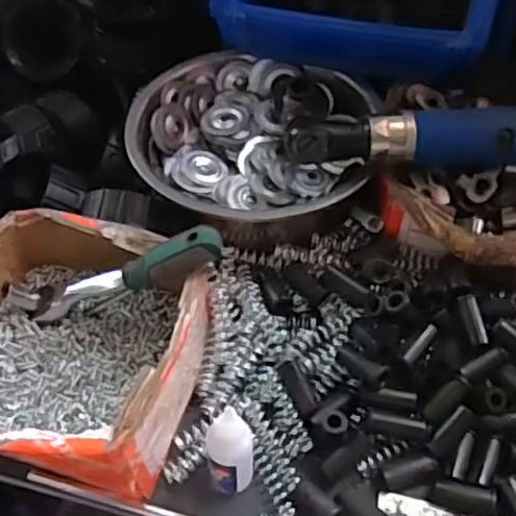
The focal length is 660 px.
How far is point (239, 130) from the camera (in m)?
0.468
